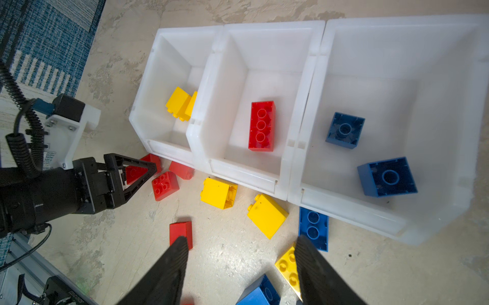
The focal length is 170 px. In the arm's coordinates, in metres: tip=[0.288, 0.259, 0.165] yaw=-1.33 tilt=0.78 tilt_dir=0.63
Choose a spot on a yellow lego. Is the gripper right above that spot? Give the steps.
Yellow lego: pixel (267, 214)
Where the gripper would land: (278, 221)
Error right in the image ≈ -0.013 m
Error up in the image ≈ 0.007 m
Image right, in the arm's axes = (cos(yaw), sin(yaw)) = (cos(-1.33), sin(-1.33)) = (0.238, -0.971)
Image up, in the arm's axes = (-sin(yaw), cos(yaw)) = (0.971, 0.238)
Move = error right × image right + error up × image up = -0.013 × (0.238, -0.971) + 0.007 × (0.971, 0.238) = (0.004, 0.014) m
New position = tip + move = (0.288, 0.259) + (0.004, 0.014) = (0.292, 0.273) m
Distance to move = √(0.004² + 0.014²) = 0.015 m
Lined up (within 0.02 m)? 0.015 < 0.02, so yes
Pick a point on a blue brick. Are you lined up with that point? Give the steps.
Blue brick: pixel (313, 221)
Where the gripper would land: (278, 221)
Error right in the image ≈ 0.039 m
Error up in the image ≈ 0.001 m
Image right, in the arm's axes = (cos(yaw), sin(yaw)) = (cos(-1.33), sin(-1.33)) = (0.238, -0.971)
Image up, in the arm's axes = (-sin(yaw), cos(yaw)) = (0.971, 0.238)
Move = error right × image right + error up × image up = 0.039 × (0.238, -0.971) + 0.001 × (0.971, 0.238) = (0.010, -0.038) m
New position = tip + move = (0.288, 0.259) + (0.010, -0.038) = (0.298, 0.221) m
Distance to move = √(0.010² + (-0.038)²) = 0.039 m
Lined up (within 0.02 m)? 0.039 ≥ 0.02, so no
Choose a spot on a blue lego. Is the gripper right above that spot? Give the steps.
Blue lego: pixel (386, 177)
Where the gripper would land: (278, 221)
Error right in the image ≈ 0.111 m
Error up in the image ≈ 0.046 m
Image right, in the arm's axes = (cos(yaw), sin(yaw)) = (cos(-1.33), sin(-1.33)) = (0.238, -0.971)
Image up, in the arm's axes = (-sin(yaw), cos(yaw)) = (0.971, 0.238)
Move = error right × image right + error up × image up = 0.111 × (0.238, -0.971) + 0.046 × (0.971, 0.238) = (0.071, -0.097) m
New position = tip + move = (0.288, 0.259) + (0.071, -0.097) = (0.359, 0.162) m
Distance to move = √(0.071² + (-0.097)²) = 0.120 m
Lined up (within 0.02 m)? 0.120 ≥ 0.02, so no
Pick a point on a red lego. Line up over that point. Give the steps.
Red lego: pixel (262, 122)
Where the gripper would land: (278, 221)
Error right in the image ≈ -0.017 m
Error up in the image ≈ 0.120 m
Image right, in the arm's axes = (cos(yaw), sin(yaw)) = (cos(-1.33), sin(-1.33)) = (0.238, -0.971)
Image up, in the arm's axes = (-sin(yaw), cos(yaw)) = (0.971, 0.238)
Move = error right × image right + error up × image up = -0.017 × (0.238, -0.971) + 0.120 × (0.971, 0.238) = (0.112, 0.045) m
New position = tip + move = (0.288, 0.259) + (0.112, 0.045) = (0.400, 0.304) m
Distance to move = √(0.112² + 0.045²) = 0.121 m
Lined up before moving (within 0.02 m)? 0.121 ≥ 0.02, so no
